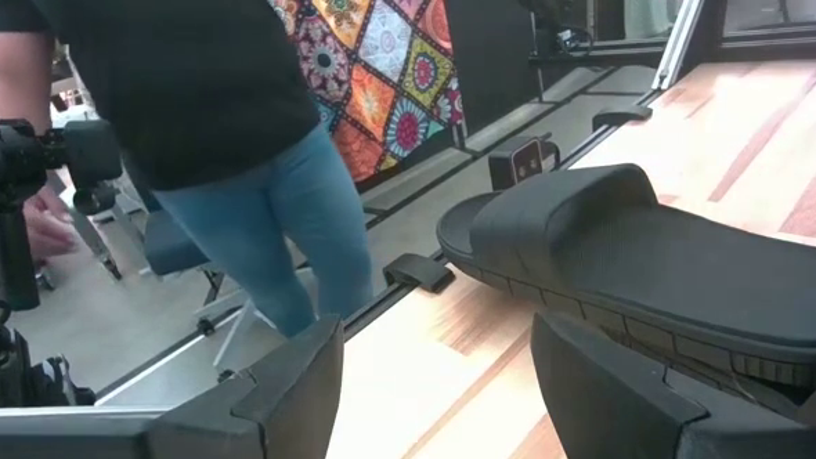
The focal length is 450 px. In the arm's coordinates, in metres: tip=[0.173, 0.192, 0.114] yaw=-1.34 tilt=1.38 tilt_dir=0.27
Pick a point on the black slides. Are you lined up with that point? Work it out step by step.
Black slides: pixel (646, 263)
Going straight down, the gripper lands: below the image
Error right in the image ≈ 0.107 m
Error up in the image ≈ 0.114 m
Image right, in the arm's axes = (cos(yaw), sin(yaw)) = (cos(-1.34), sin(-1.34)) = (0.229, -0.973)
Image up, in the arm's axes = (-sin(yaw), cos(yaw)) = (0.973, 0.229)
Move = error right × image right + error up × image up = 0.107 × (0.229, -0.973) + 0.114 × (0.973, 0.229) = (0.135, -0.078) m
New position = tip + move = (0.173, 0.192) + (0.135, -0.078) = (0.308, 0.114) m
Distance to move = √(0.135² + (-0.078)²) = 0.156 m
Lined up (within 0.02 m)? 0.156 ≥ 0.02, so no
